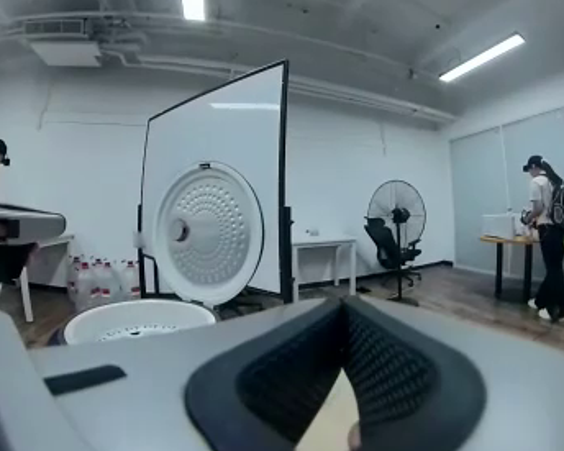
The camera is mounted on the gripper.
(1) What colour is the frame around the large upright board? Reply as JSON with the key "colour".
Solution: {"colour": "black"}
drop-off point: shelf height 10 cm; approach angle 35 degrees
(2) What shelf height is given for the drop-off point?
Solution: 10 cm
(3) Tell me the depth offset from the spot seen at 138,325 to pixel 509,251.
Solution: by 228cm
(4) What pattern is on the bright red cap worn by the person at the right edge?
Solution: The cap is black, not red.
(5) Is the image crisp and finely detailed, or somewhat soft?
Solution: It is somewhat soft, with fine details in the background blurred.
